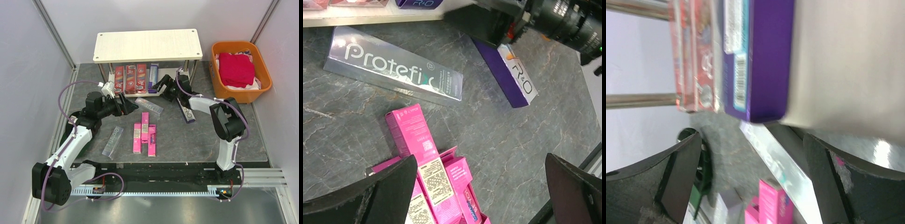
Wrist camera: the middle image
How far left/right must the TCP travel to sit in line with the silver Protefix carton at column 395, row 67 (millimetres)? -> left 103 millimetres
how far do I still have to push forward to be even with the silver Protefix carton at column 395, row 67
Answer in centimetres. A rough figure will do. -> 16 centimetres
